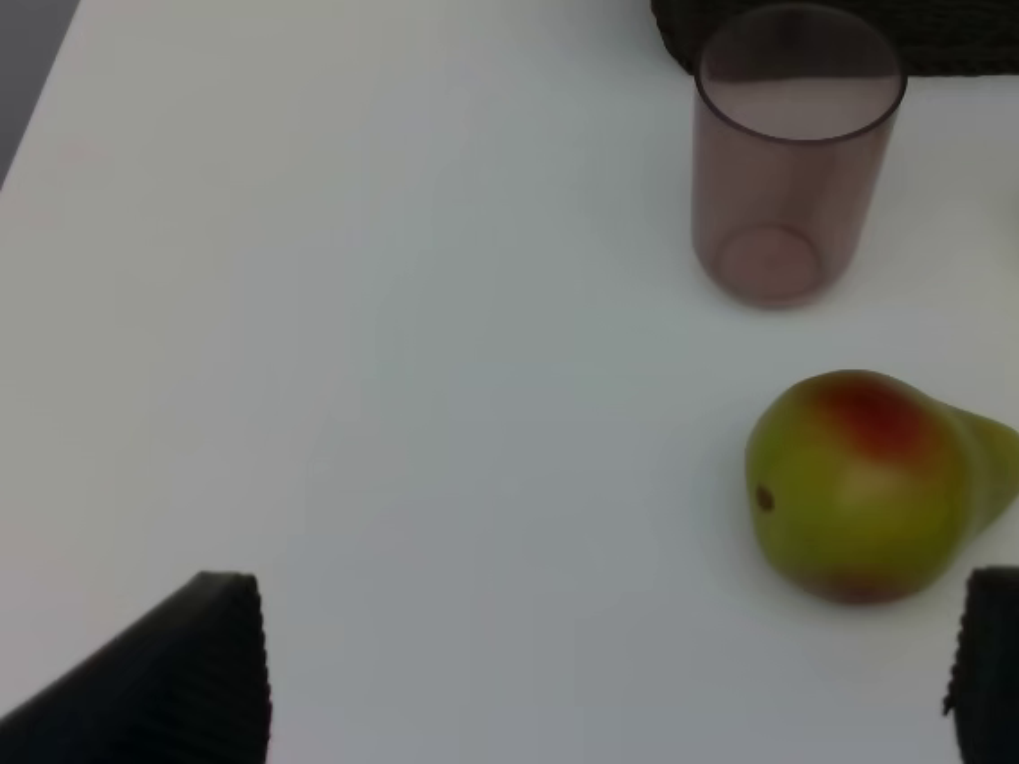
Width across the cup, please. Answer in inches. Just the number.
2.2
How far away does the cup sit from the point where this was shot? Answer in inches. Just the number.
13.5
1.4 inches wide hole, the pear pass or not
no
